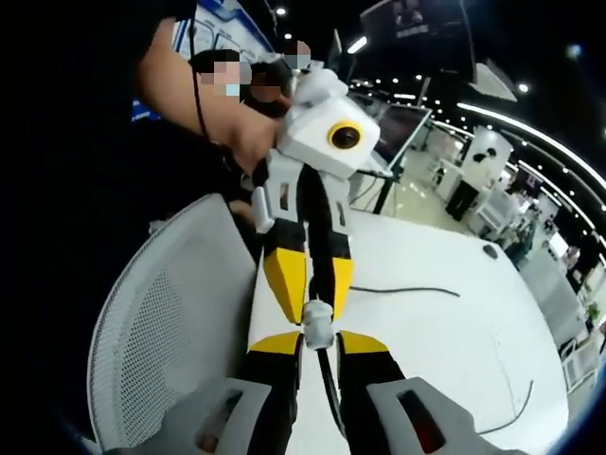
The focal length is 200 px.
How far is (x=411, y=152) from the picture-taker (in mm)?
4609

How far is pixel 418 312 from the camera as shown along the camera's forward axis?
361 mm

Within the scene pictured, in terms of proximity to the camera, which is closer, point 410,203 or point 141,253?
point 141,253

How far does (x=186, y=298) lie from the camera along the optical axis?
212 millimetres

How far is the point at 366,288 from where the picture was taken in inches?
15.41

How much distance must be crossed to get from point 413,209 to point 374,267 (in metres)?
2.715

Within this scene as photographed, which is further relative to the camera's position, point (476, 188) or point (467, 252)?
point (476, 188)

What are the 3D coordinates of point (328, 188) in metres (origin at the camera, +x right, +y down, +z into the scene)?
(0.014, -0.040, 0.168)

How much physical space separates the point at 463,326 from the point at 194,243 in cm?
56.9

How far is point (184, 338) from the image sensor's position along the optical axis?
18.8 centimetres

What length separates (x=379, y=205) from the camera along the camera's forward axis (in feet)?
2.571

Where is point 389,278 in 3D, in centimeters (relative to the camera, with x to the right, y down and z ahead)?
(17.9, 9.8, 42.8)

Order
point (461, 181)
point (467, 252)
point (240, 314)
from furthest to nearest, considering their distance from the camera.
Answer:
point (461, 181)
point (467, 252)
point (240, 314)

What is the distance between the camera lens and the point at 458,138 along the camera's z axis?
149.91 inches

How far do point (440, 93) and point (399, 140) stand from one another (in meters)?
5.145

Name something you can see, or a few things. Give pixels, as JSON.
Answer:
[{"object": "thin dark cable", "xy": [330, 380]}, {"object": "mesh chair", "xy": [162, 322]}]

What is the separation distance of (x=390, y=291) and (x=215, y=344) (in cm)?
35.0

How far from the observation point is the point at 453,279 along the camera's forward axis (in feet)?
1.536
